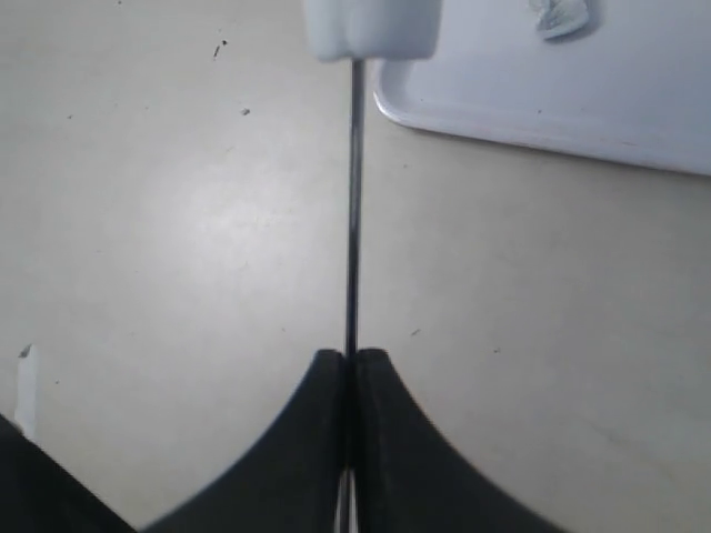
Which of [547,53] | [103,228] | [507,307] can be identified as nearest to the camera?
[507,307]

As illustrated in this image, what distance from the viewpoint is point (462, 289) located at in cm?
25.7

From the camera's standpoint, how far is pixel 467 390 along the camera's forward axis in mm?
244

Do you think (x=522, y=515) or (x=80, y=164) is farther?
(x=80, y=164)

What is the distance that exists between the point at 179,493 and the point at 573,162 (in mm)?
267

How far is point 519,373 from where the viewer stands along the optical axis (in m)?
0.236

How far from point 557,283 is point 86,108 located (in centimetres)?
38.4

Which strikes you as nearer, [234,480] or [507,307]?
[234,480]

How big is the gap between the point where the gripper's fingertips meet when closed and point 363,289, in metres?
0.162

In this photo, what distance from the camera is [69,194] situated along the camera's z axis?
1.385ft

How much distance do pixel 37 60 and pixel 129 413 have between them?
1.129 ft

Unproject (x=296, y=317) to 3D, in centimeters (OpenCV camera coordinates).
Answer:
(-3.1, 4.0, 29.7)

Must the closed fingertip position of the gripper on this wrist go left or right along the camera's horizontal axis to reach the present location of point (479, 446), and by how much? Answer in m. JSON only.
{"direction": "right", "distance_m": 0.054}

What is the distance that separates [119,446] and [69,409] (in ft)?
0.181

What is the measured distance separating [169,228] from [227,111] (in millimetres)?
86

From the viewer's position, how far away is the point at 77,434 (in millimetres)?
352

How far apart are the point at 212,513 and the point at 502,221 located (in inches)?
8.54

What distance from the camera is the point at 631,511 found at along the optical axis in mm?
205

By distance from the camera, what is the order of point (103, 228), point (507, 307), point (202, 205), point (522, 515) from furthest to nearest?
point (103, 228) → point (202, 205) → point (507, 307) → point (522, 515)

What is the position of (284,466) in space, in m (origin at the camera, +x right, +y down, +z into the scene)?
(-0.009, 0.030, 0.073)

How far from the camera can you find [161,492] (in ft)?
1.016

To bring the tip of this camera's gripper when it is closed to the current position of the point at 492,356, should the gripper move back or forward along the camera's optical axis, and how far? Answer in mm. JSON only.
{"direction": "forward", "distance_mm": 123}

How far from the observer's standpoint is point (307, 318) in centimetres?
29.3

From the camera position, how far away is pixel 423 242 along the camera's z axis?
0.273 meters

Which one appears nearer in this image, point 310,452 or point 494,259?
point 310,452

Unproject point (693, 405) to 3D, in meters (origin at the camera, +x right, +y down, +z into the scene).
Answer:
(0.126, 0.060, 0.204)

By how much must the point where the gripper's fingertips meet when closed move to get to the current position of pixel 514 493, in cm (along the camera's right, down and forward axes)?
(6.6, 7.0, 10.5)
